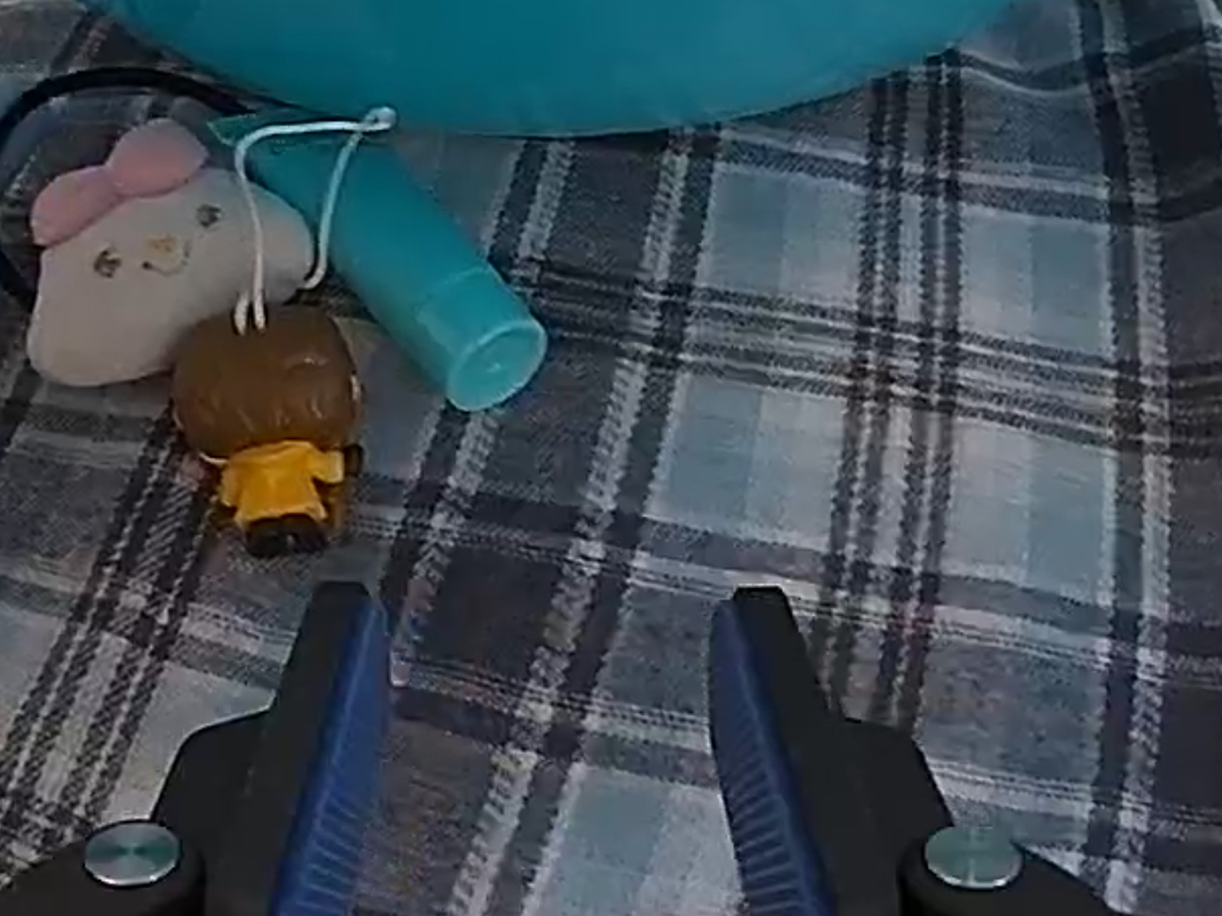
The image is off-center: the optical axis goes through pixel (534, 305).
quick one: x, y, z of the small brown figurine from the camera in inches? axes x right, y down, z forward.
(-1.5, 0.6, 6.8)
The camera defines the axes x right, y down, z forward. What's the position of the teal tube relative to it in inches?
(-0.6, -0.1, 7.2)
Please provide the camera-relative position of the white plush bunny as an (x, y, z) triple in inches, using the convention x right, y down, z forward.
(-2.3, -0.4, 7.1)
